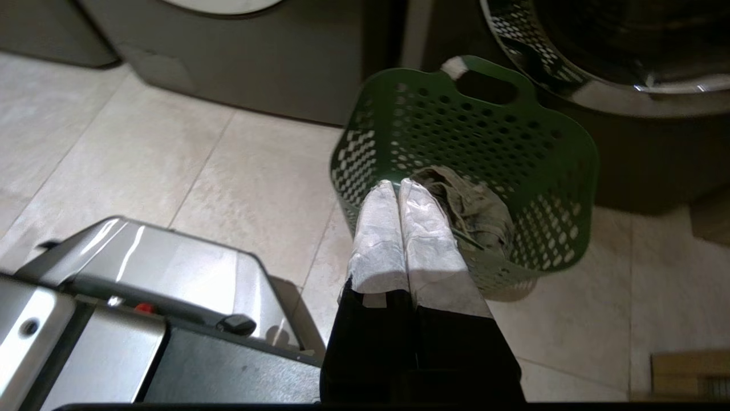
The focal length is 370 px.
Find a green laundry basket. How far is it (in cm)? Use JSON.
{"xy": [513, 146], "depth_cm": 67.5}
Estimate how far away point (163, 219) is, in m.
0.828
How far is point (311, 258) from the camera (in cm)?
79.7
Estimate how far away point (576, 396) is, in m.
0.704
